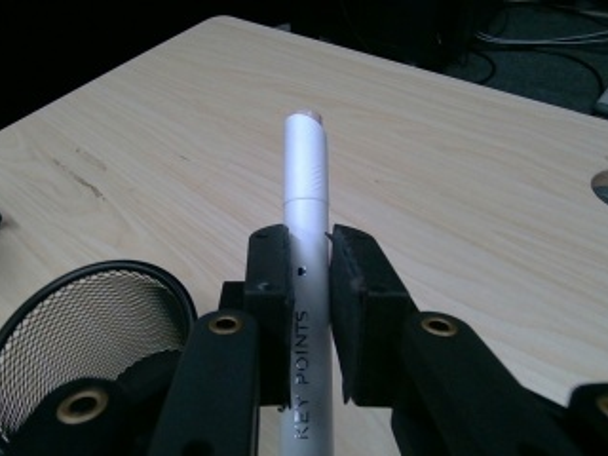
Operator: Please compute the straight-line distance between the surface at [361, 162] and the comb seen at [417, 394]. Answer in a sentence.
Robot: I can't answer that: there isn't a comb in the photo.
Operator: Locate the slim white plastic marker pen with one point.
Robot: [306, 190]
